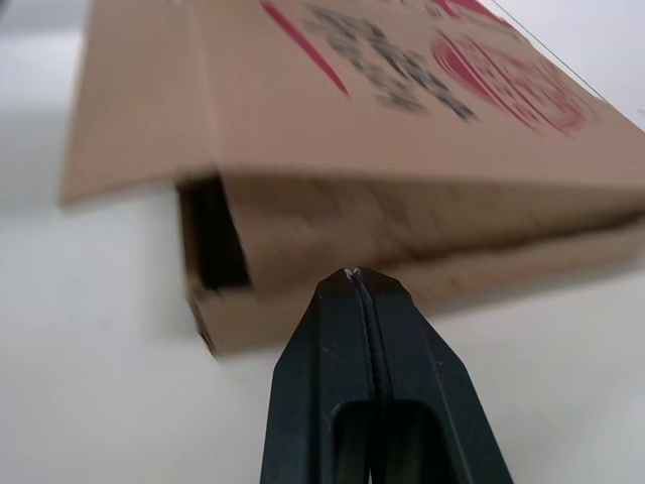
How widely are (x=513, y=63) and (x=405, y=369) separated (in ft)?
0.643

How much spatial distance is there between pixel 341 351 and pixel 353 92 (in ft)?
0.264

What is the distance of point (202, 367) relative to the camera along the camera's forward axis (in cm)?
13.0

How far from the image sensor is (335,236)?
0.335 feet

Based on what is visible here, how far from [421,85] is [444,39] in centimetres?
6.5

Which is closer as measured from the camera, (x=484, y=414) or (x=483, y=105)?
(x=484, y=414)

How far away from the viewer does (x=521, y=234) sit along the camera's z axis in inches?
5.49

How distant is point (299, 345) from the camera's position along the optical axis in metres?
0.070

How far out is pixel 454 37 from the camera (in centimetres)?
19.2

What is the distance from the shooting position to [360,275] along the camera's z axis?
0.084 m

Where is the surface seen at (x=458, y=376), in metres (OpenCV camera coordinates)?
(0.021, 0.021, 0.063)

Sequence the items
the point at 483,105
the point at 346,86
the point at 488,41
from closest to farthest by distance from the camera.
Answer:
the point at 346,86 < the point at 483,105 < the point at 488,41

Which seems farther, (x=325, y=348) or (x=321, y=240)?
(x=321, y=240)

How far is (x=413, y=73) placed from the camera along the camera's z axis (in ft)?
0.472

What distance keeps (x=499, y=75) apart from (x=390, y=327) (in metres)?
0.160

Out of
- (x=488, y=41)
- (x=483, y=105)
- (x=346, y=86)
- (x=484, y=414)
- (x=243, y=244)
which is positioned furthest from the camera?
(x=488, y=41)

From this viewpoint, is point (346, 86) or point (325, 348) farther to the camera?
point (346, 86)

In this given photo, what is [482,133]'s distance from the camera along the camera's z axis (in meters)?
0.131

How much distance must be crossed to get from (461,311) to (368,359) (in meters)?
0.094

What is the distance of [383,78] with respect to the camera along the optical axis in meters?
0.130

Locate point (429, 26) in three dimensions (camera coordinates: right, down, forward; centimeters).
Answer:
(5.1, -10.5, 18.9)

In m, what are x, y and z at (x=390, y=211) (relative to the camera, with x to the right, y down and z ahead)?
(0.018, -0.008, 0.105)
